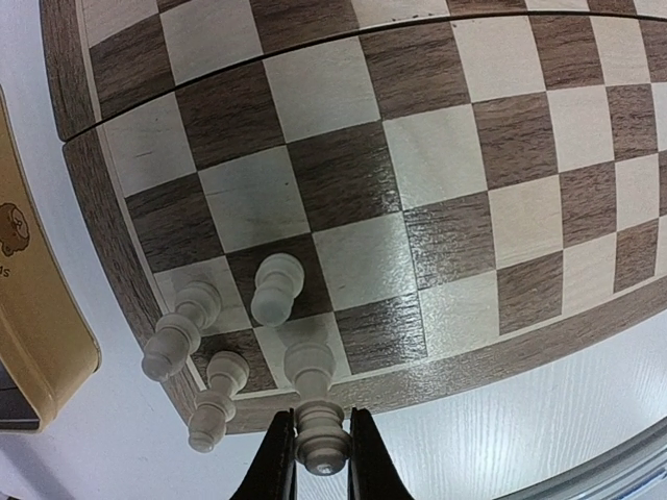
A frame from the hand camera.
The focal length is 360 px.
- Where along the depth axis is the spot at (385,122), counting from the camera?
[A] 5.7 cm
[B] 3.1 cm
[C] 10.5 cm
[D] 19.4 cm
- [C]
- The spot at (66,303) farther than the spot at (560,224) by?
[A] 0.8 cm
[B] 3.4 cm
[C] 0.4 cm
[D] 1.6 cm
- [B]
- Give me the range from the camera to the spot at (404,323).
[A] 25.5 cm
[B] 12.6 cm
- [B]
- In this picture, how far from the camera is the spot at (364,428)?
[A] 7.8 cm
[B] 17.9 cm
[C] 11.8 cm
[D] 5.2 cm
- [A]
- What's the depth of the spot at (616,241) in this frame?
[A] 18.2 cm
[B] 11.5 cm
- [B]
